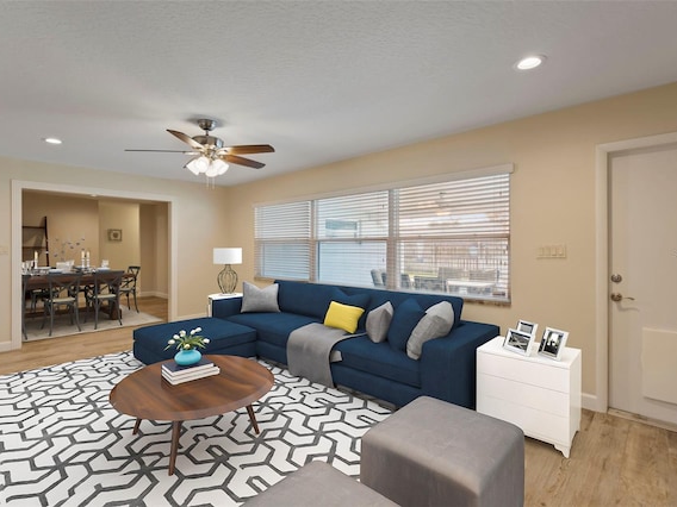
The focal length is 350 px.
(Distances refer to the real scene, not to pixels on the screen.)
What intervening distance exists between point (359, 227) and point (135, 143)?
2869 mm

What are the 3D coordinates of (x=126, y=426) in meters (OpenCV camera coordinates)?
(-1.61, 1.32, 2.60)

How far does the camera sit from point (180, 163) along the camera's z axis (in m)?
4.97

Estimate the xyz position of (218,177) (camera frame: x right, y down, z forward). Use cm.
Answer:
(-214, -135, 614)

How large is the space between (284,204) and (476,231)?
3.19m

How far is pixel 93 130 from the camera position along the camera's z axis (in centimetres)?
351

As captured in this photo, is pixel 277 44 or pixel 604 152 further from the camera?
pixel 604 152

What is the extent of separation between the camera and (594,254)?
292 centimetres

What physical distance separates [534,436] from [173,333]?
11.1 ft

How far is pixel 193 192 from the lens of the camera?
641 centimetres

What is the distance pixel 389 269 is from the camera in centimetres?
431

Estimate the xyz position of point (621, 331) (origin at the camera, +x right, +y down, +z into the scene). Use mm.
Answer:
(2358, 651, 2931)

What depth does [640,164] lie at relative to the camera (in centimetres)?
283

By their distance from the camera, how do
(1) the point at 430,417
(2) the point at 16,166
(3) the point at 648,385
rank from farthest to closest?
(2) the point at 16,166
(3) the point at 648,385
(1) the point at 430,417

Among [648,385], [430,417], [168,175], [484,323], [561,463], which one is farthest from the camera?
[168,175]

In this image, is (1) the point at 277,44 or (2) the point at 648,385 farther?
(2) the point at 648,385

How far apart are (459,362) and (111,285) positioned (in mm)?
6157

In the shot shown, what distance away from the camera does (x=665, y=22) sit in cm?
191

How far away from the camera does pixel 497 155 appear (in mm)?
3444

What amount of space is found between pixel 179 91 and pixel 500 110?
270 cm

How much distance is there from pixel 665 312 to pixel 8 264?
722cm

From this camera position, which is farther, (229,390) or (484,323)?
(484,323)

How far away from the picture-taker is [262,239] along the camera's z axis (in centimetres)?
616
